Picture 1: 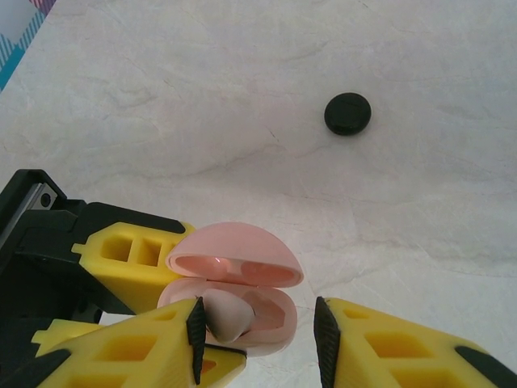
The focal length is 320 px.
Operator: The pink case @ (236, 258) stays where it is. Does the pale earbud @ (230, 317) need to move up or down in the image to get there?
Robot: up
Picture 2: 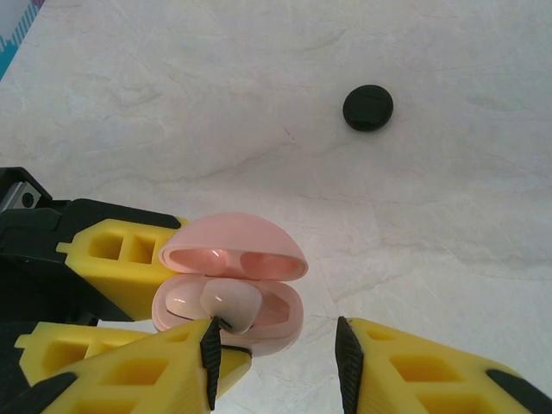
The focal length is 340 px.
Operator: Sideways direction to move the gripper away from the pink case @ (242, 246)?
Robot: right
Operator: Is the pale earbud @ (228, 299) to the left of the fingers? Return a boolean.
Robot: true
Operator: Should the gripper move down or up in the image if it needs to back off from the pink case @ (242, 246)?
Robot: down
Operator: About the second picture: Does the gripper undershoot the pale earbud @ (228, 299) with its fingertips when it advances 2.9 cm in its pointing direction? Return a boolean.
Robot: false
